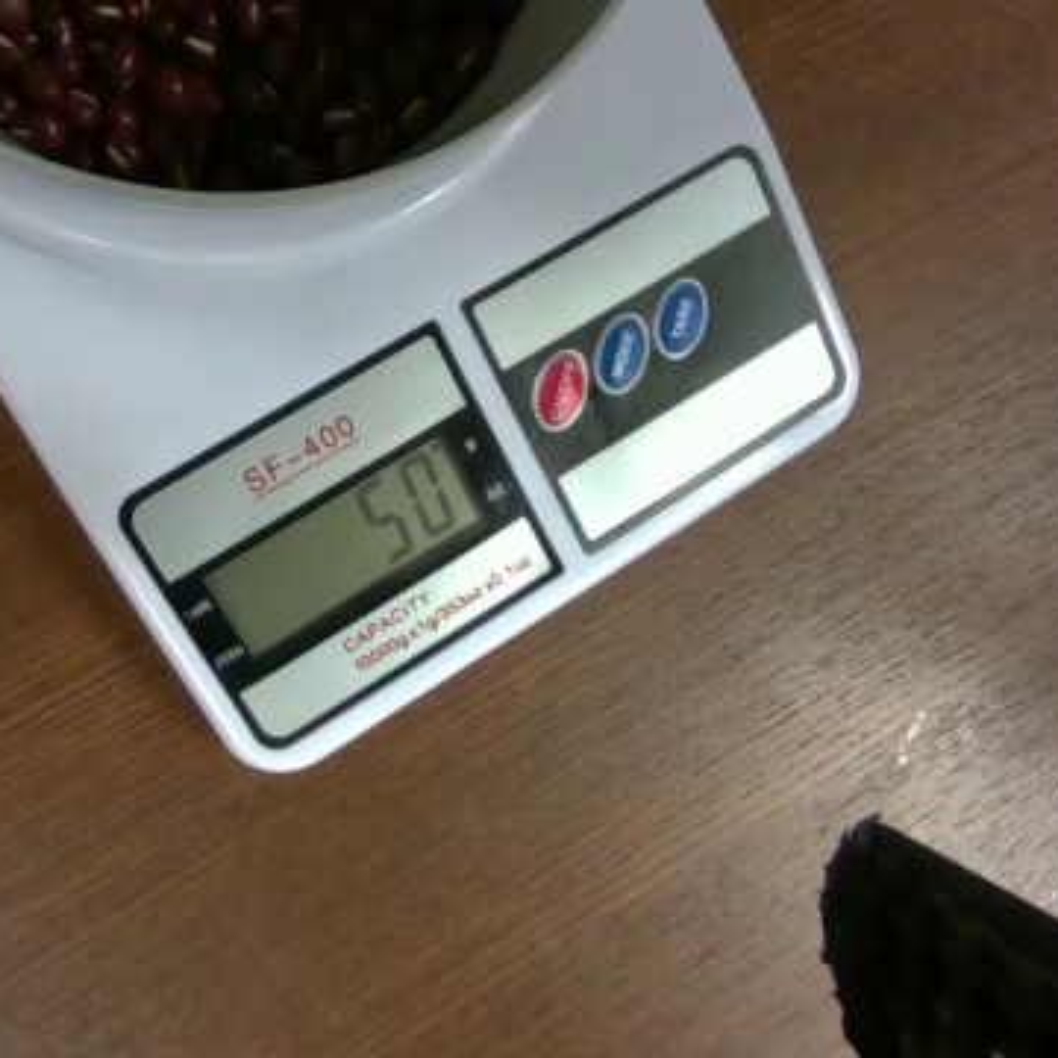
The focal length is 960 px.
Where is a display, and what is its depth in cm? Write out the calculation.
Location: (404, 512)
Opposite edges: (228, 615), (462, 479)
Span in pixels = √((462 − 228)² + (615 − 479)²) = 271 px
True span ≈ 5.1 cm
Depth = focal length × true span / span in pixels = 960 × 5.1 / 271 = 18.1 cm
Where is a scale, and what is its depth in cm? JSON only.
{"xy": [389, 392], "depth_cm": 17.6}
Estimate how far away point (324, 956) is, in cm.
19.9
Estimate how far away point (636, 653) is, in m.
0.210
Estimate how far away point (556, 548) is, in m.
0.189
